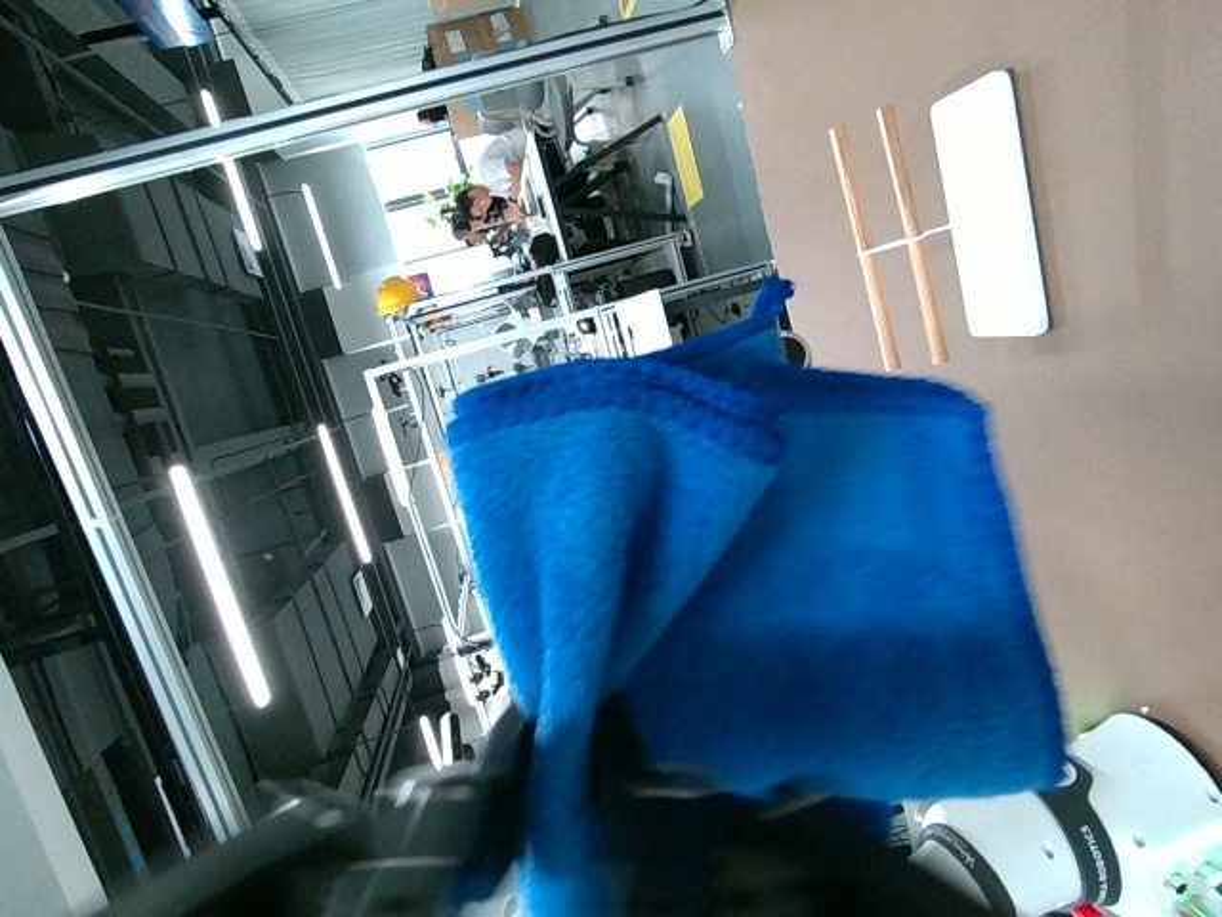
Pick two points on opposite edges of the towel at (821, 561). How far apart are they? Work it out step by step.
Real size ≈ 10.9 cm
Endpoints: (500, 645), (1007, 514)
Apparent size = √((1007 - 500)² + (645 - 514)²) = 524 px
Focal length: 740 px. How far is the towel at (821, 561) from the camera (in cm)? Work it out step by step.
Distance = focal length · real size / apparent size = 740 · 10.9 / 524 = 15.4 cm
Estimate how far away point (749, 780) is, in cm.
14.5
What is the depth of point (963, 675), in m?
0.15
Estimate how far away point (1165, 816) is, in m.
0.63
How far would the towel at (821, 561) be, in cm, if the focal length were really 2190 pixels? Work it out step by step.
Distance = focal length · real size / apparent size = 2190 · 10.9 / 524 = 45.6 cm
